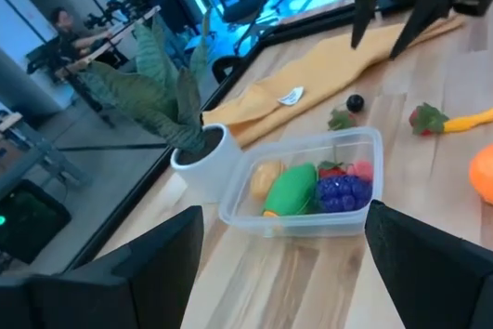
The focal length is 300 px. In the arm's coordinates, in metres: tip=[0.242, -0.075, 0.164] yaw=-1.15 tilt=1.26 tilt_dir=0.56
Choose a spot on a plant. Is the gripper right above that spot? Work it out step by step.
Plant: at (163, 98)
Going straight down, the gripper lands: below the picture
Error right in the picture: about -0.137 m
Error up in the picture: about 0.243 m
Picture right, in the arm's axes = (cos(yaw), sin(yaw)) = (cos(-1.15), sin(-1.15)) = (0.408, -0.913)
Picture up, in the arm's axes = (-sin(yaw), cos(yaw)) = (0.913, 0.408)
Move = error right * picture right + error up * picture up = -0.137 * (0.408, -0.913) + 0.243 * (0.913, 0.408) = (0.166, 0.224) m
Goal = tip + move = (0.242, -0.075) + (0.166, 0.224) = (0.408, 0.149) m
Distance to move = sqrt(0.166^2 + 0.224^2) = 0.279 m
Lined up (within 0.02 m)? 0.279 >= 0.02, so no
